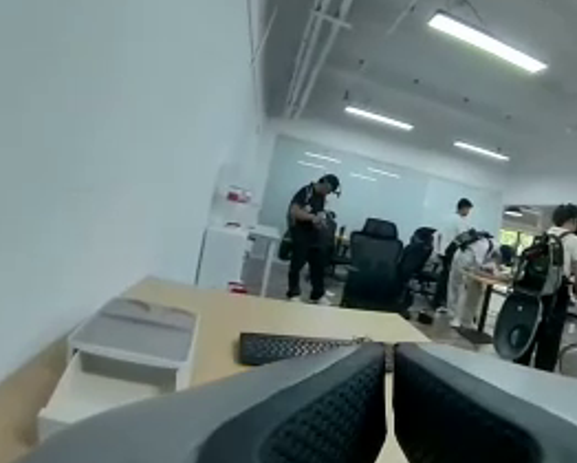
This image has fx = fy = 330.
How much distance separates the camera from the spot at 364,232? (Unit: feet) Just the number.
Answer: 9.4
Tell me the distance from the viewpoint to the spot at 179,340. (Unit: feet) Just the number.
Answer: 2.0
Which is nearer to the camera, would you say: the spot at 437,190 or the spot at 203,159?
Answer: spot at 203,159
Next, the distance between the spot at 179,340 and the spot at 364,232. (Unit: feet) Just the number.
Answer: 7.9
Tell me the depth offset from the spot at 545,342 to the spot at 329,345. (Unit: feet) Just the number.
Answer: -2.8
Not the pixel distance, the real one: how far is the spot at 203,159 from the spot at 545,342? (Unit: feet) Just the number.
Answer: 7.8
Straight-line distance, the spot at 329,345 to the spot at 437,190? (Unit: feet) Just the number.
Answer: 14.9
